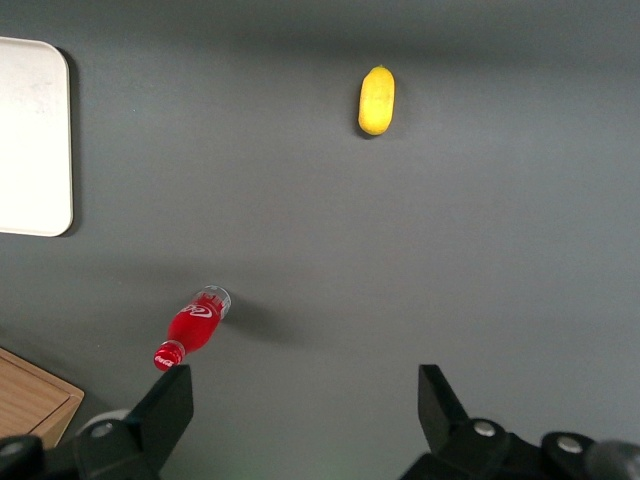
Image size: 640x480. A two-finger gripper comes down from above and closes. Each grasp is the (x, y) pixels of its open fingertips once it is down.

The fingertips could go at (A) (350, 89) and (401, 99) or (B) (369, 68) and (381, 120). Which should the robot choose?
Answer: A

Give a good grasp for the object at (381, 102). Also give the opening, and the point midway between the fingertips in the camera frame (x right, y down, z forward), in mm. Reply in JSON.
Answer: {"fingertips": [[351, 99], [397, 104]], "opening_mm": 64, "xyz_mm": [69, -190, 528]}

